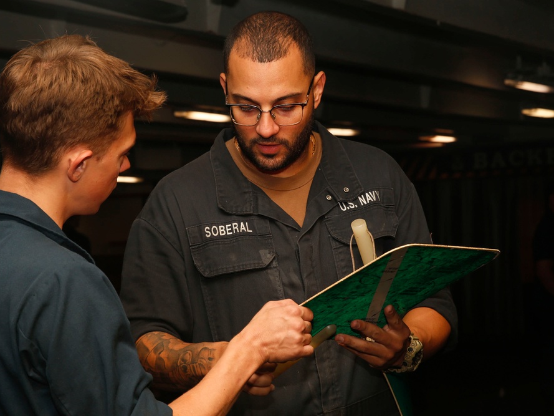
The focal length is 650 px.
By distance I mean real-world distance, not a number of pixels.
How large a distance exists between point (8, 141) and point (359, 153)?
1129mm

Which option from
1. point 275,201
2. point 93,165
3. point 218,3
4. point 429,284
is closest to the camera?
point 93,165

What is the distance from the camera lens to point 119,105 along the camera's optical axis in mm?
1220

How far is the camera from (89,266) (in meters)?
1.06

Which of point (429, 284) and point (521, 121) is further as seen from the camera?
point (521, 121)

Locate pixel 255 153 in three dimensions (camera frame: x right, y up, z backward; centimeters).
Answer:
(-6, 15, -178)

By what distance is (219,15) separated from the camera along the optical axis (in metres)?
3.85

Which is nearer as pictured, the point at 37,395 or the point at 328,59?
the point at 37,395

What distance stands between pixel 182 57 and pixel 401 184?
270cm

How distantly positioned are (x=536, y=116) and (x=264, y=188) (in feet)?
15.4

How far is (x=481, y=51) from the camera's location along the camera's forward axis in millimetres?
5466

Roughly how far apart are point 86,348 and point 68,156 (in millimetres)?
352

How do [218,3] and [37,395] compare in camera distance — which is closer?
[37,395]

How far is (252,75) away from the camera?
1.74 m

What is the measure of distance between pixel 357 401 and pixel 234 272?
49 centimetres

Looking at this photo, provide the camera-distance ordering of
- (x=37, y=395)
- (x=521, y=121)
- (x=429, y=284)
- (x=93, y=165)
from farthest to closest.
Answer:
(x=521, y=121) > (x=429, y=284) > (x=93, y=165) > (x=37, y=395)

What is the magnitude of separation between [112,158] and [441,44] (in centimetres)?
446

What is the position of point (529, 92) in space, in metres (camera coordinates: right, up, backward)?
(2.27, 1.04, -5.89)

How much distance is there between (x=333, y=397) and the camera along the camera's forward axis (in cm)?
175

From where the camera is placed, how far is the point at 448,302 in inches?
75.0

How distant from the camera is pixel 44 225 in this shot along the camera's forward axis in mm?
1118

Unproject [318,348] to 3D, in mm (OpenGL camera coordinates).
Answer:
(112, -382, -1773)

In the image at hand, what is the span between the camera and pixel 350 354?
1.80 metres
